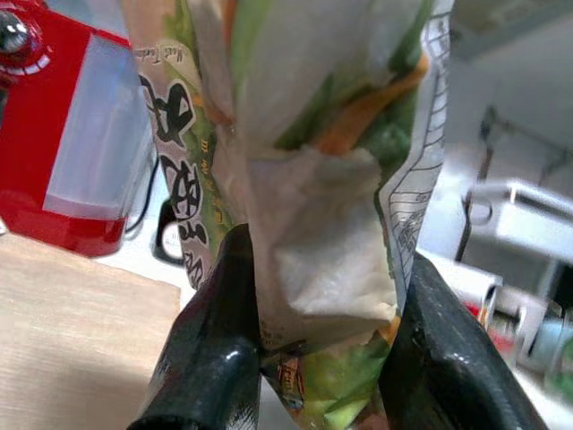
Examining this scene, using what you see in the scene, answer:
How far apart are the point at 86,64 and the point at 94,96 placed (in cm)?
3.5

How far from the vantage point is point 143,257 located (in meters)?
0.506

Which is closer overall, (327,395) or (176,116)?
(327,395)

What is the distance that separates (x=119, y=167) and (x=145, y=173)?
0.071m

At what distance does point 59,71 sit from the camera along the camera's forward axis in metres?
0.400

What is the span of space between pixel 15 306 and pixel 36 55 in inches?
11.27

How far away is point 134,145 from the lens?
1.524ft

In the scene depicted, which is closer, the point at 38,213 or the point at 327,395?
the point at 327,395

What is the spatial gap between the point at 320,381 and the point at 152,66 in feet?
0.347

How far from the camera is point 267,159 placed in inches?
2.45

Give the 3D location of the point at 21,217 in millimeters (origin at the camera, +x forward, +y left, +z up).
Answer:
(411, 299, -8)

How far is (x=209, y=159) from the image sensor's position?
0.117m

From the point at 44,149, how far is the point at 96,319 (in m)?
0.241

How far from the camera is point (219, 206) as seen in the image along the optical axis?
121 mm

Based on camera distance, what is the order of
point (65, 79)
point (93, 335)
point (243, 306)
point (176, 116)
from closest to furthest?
point (243, 306) → point (176, 116) → point (93, 335) → point (65, 79)

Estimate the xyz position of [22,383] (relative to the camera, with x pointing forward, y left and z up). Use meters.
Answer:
(0.183, 0.131, -0.087)

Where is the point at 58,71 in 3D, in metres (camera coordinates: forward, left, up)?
(0.400, 0.249, 0.153)

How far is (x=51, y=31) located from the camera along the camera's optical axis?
39.2 cm

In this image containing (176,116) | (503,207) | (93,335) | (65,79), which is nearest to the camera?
(176,116)

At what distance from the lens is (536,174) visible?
811mm

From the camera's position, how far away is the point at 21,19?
38.5 centimetres

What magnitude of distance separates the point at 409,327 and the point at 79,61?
46.2cm

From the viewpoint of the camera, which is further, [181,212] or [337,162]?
[181,212]
